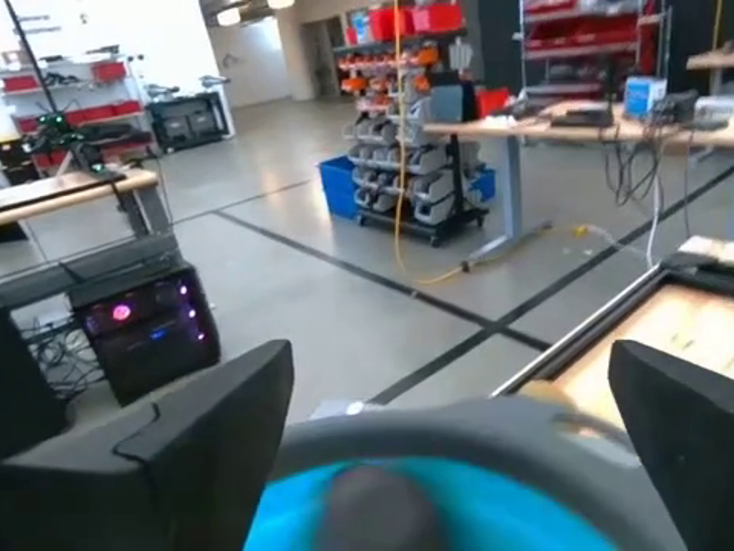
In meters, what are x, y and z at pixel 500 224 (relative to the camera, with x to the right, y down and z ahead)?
(0.927, -0.352, 3.357)

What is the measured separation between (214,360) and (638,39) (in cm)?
441.1

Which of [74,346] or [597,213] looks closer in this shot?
[74,346]

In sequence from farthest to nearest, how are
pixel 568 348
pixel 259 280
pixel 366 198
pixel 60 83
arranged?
1. pixel 60 83
2. pixel 366 198
3. pixel 259 280
4. pixel 568 348

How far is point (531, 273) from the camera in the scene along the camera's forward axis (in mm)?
2681

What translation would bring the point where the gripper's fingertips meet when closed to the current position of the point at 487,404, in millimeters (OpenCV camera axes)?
(28, 31, 83)

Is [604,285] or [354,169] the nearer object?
[604,285]

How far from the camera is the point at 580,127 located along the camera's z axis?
2098 millimetres

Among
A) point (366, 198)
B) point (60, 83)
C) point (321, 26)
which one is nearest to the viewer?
point (366, 198)

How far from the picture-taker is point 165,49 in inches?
228.20

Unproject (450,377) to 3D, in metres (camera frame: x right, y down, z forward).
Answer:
(0.341, 0.413, 1.984)

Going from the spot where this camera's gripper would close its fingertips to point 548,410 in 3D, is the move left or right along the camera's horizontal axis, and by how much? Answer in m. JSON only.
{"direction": "right", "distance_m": 0.048}

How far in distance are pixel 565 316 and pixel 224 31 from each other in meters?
5.419

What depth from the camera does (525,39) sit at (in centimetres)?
499.7

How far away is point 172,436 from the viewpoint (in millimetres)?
67

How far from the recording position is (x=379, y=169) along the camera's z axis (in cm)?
346.7

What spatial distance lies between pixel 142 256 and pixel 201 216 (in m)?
2.522

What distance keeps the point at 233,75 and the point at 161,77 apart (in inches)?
31.08

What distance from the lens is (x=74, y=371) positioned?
237.3 centimetres

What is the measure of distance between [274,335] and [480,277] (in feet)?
3.779

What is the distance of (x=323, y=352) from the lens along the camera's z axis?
2324mm

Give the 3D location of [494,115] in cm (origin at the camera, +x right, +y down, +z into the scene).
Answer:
(69.5, -86.5, 263.8)

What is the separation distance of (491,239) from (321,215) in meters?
1.600

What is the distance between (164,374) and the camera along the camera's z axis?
90.32 inches

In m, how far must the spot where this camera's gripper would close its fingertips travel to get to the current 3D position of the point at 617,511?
0.079

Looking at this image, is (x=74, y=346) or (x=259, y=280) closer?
(x=74, y=346)

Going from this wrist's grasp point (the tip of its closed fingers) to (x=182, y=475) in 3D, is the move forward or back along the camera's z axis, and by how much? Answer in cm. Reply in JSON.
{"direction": "back", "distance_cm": 4.1}
